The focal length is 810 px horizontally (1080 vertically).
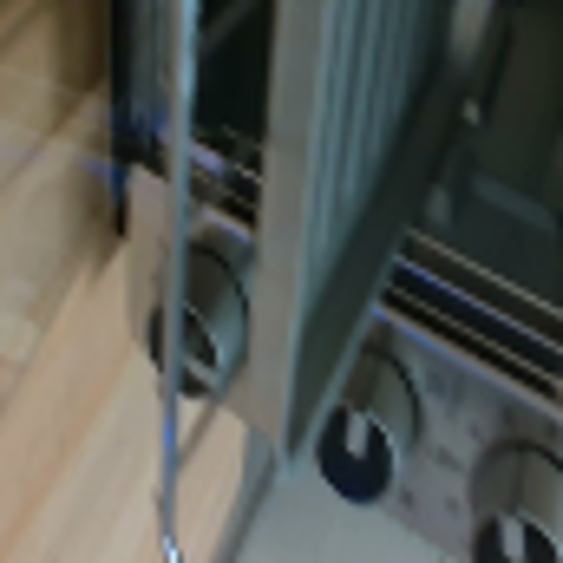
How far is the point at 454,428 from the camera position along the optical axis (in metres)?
0.292

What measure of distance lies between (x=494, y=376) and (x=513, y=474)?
0.028 meters

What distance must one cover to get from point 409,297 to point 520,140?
0.271 feet

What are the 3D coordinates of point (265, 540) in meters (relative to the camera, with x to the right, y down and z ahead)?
(-0.014, 0.171, 0.707)

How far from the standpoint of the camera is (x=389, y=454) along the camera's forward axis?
0.914ft

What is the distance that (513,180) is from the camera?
319mm

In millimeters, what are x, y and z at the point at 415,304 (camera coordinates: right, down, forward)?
(48, 6, 289)

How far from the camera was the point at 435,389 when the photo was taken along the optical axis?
29.0 cm

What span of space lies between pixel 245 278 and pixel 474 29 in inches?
4.81

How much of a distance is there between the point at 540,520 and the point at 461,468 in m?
0.036

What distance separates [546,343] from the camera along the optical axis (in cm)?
27.3

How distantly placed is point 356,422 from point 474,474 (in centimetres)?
4.8

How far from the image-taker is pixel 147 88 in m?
0.283

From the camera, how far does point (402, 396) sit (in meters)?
0.288

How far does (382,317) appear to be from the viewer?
290 mm

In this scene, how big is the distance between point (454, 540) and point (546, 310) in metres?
0.077

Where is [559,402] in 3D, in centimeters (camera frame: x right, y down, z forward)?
(9.3, 3.1, 27.4)

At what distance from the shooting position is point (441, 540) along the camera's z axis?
31.3 cm
